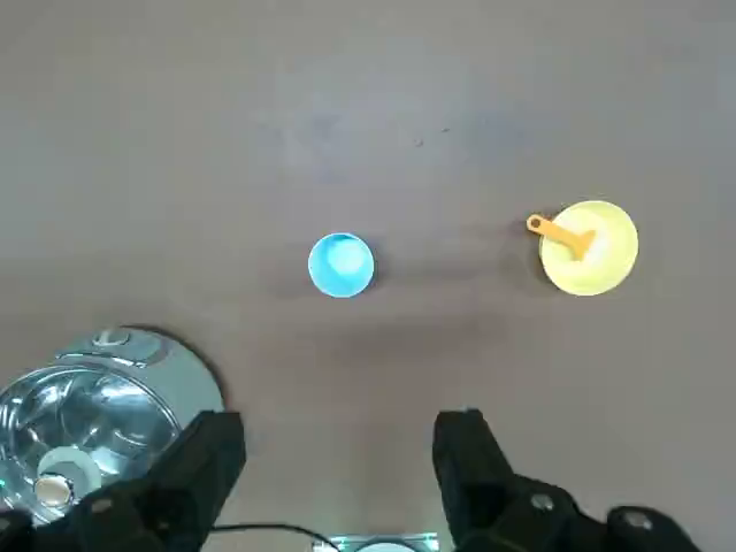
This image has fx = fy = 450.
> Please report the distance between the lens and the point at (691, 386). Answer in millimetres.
634 millimetres
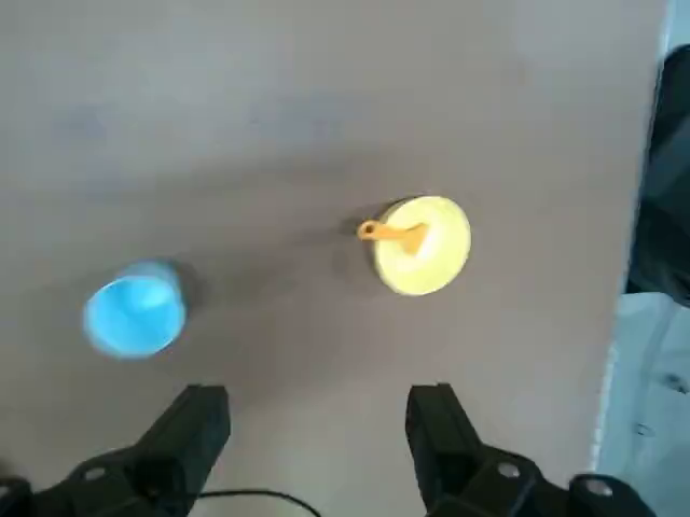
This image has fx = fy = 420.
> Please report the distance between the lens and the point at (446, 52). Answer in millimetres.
470 millimetres
